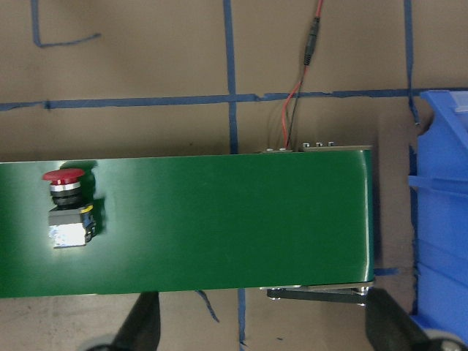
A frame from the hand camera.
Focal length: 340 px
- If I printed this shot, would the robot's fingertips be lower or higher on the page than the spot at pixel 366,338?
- Higher.
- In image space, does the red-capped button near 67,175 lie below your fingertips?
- No.
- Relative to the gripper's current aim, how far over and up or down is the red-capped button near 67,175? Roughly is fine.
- Left 19 cm and up 4 cm.
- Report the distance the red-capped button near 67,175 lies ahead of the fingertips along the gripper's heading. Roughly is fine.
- 20 cm.
